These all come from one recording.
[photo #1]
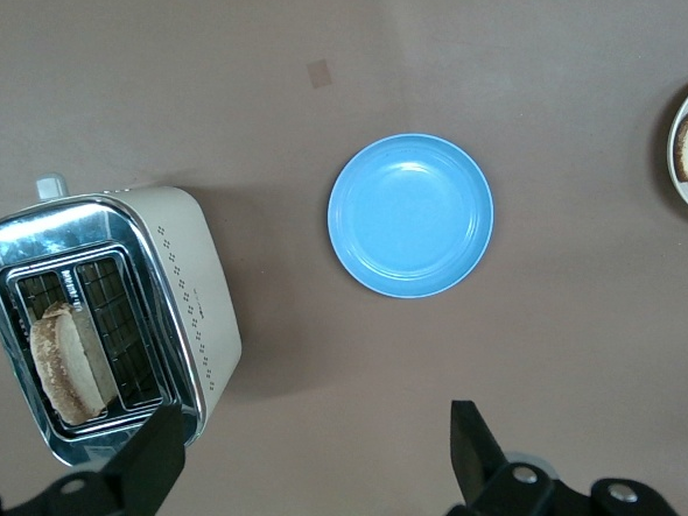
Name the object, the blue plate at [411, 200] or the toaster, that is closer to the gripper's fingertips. the toaster
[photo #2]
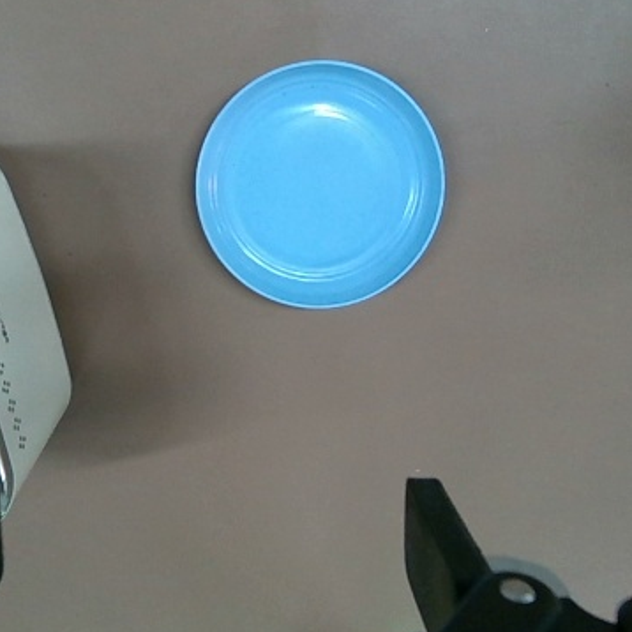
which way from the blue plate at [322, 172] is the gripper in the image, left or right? left
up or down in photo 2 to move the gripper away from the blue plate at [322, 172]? down
